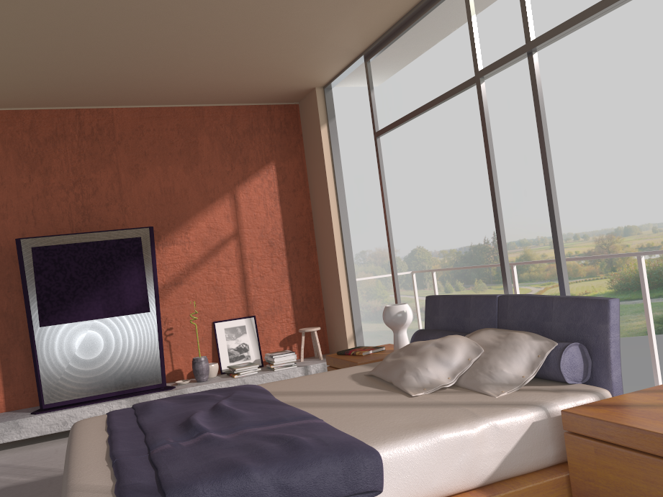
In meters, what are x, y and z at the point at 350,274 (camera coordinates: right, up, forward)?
(0.20, -0.27, 6.73)

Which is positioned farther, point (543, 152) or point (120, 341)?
point (120, 341)

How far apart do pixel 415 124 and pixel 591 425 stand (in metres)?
21.9

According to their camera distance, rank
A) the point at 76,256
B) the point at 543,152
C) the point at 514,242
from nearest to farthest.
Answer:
the point at 543,152
the point at 76,256
the point at 514,242

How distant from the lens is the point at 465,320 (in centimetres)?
394

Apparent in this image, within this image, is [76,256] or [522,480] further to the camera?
[76,256]

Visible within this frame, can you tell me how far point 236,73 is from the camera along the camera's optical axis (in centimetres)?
601

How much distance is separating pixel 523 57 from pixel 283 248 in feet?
12.6

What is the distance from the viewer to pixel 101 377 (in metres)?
5.91

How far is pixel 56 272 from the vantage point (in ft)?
19.3

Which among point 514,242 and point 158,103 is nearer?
point 158,103

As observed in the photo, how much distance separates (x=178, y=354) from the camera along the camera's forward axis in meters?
6.64

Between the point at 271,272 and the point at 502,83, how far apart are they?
17.9 m

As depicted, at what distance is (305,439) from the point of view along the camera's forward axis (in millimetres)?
2401

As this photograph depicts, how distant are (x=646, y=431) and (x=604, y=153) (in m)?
21.4

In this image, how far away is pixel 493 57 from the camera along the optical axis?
890 inches

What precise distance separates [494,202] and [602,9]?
139cm

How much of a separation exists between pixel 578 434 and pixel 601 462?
0.14 meters

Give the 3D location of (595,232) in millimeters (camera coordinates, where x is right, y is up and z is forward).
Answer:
(8997, 540, 21618)

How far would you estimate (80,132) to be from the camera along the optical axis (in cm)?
645

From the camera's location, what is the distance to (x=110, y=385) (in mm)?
5924

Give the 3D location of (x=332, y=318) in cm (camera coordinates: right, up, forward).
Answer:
(1, -77, 704)

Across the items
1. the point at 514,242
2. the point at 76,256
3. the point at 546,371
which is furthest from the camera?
the point at 514,242
